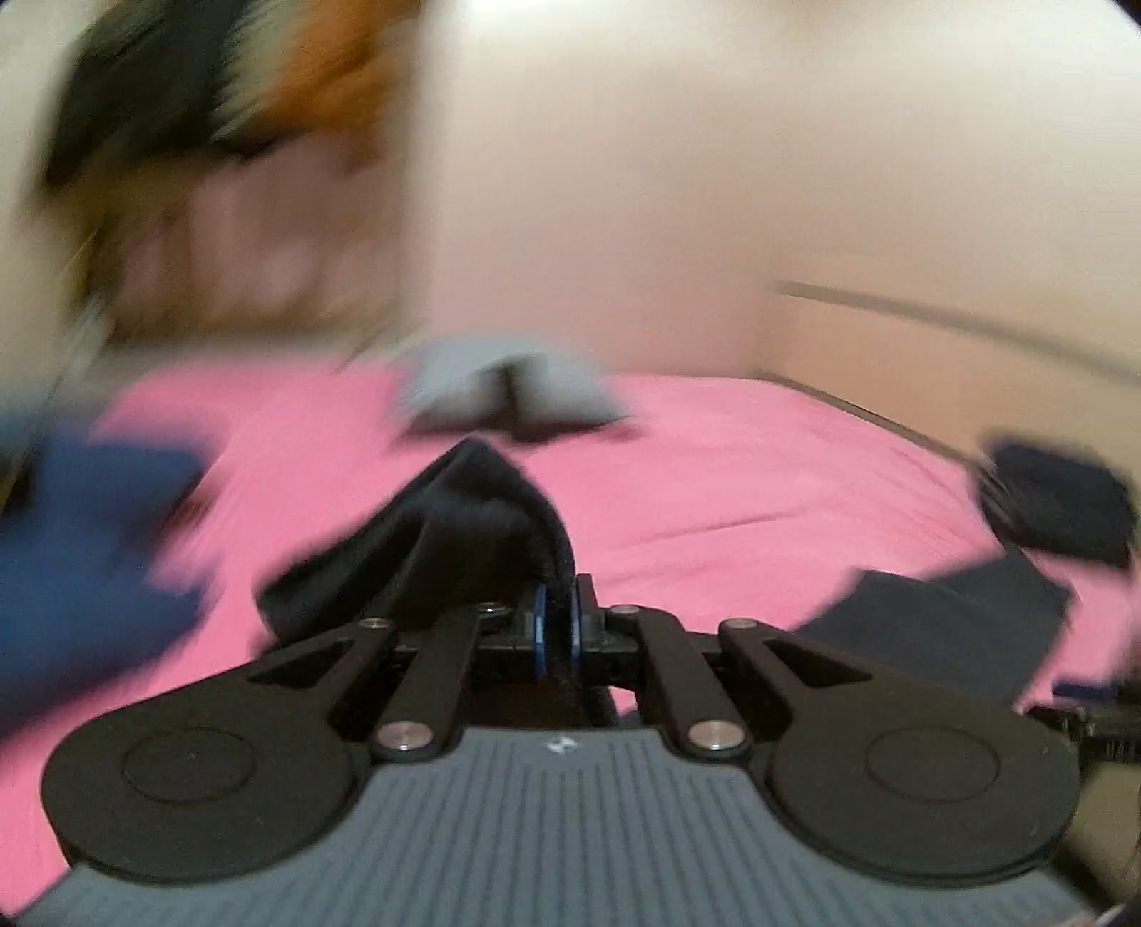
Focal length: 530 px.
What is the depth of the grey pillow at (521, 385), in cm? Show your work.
True span ~ 36.7 cm
Edge pixels: (406, 381), (607, 388)
Apparent span = sqrt((607 - 406)**2 + (388 - 381)**2) = 201 px
Depth = focal length * true span / apparent span = 530 * 36.7 / 201 = 96.8 cm
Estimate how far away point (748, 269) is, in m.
1.757
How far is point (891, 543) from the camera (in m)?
0.625
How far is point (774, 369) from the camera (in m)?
1.872
